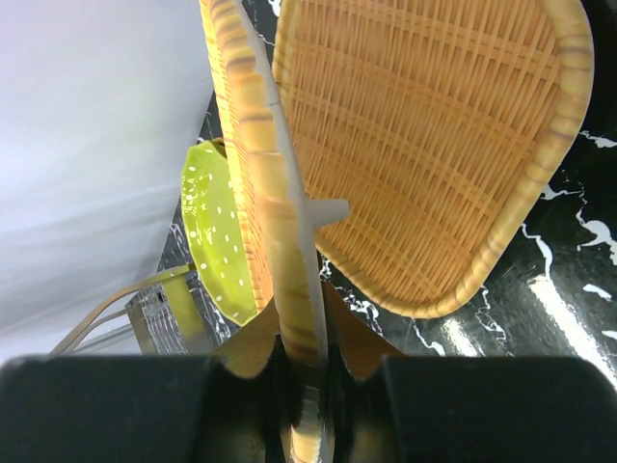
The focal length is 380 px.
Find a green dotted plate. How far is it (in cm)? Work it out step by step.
Location: (208, 203)
Edge pixels: (196, 146), (230, 319)
Span in pixels = sqrt((230 - 196)^2 + (319 - 146)^2) = 176 px
True span: about 19.3 cm
Depth = focal length * true span / span in pixels = 380 * 19.3 / 176 = 41.7 cm
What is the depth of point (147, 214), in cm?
56.6
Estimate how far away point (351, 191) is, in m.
0.265
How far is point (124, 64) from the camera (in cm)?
32.2
